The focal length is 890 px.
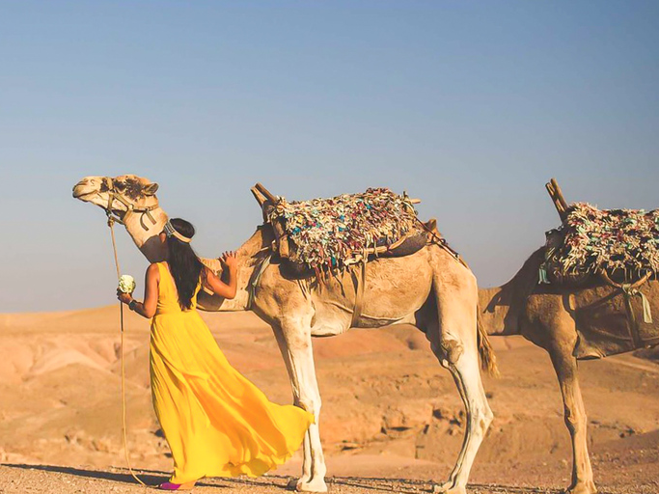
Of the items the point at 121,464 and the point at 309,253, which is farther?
the point at 121,464

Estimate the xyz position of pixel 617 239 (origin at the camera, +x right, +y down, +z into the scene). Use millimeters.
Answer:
(3026, -76, 9315)

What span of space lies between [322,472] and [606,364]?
1550 centimetres

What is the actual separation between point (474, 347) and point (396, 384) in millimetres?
10913

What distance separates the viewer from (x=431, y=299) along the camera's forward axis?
9.78 metres

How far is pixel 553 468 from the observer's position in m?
13.7

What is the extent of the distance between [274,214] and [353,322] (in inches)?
58.6

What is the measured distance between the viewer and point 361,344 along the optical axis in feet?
100

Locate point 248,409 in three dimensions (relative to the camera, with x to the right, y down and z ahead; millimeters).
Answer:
(-768, 1542, 8463)

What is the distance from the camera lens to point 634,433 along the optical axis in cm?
1738

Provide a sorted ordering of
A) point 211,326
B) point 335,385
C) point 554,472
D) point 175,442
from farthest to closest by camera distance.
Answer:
point 211,326
point 335,385
point 554,472
point 175,442

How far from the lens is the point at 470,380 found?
930 cm

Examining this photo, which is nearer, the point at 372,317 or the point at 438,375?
the point at 372,317

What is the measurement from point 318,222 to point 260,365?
55.1 feet

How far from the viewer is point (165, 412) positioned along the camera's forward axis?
331 inches

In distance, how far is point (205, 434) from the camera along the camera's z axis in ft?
27.4

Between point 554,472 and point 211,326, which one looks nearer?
point 554,472

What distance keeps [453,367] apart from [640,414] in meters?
10.7

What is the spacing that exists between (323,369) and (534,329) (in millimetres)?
12299

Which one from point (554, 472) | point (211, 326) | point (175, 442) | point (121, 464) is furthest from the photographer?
point (211, 326)

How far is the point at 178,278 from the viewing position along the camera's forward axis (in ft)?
28.3

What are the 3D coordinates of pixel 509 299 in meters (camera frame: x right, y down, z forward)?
(2.03, 0.59, 10.01)

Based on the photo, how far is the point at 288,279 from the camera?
9.18 m
